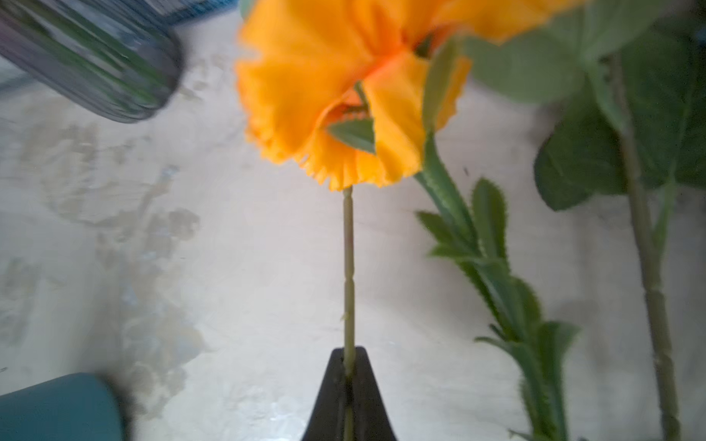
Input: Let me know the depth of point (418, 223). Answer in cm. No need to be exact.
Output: roughly 15 cm
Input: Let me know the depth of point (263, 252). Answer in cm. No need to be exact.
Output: roughly 18 cm
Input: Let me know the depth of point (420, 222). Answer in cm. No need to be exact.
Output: roughly 15 cm
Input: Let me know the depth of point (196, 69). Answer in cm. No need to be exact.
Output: roughly 24 cm
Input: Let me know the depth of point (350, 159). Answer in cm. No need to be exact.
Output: roughly 8 cm
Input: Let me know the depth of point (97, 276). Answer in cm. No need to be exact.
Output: roughly 23 cm
